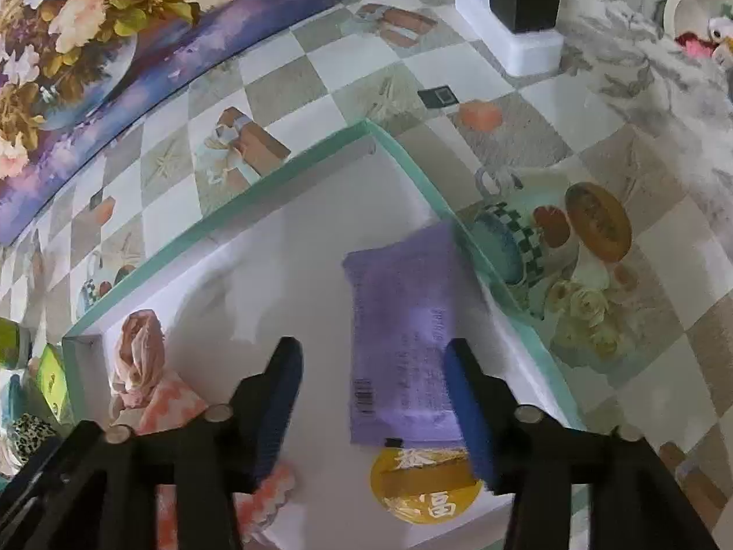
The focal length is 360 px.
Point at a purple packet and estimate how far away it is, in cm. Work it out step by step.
Location: (406, 283)
Edges: (352, 338), (454, 334)
Size in pixels = √((454 − 352)² + (338 − 334)²) = 102 px
Actual size ≈ 4.6 cm
Distance from the camera = focal length × actual size ÷ size in pixels = 360 × 4.6 ÷ 102 = 16.2 cm
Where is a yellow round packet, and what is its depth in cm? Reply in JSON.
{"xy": [428, 506], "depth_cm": 13.2}
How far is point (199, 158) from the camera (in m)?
0.265
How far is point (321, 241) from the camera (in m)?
0.209
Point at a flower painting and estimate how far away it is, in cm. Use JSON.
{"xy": [116, 22], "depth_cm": 23.7}
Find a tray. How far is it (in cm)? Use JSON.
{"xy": [258, 273], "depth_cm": 21.1}
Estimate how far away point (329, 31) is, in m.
0.292
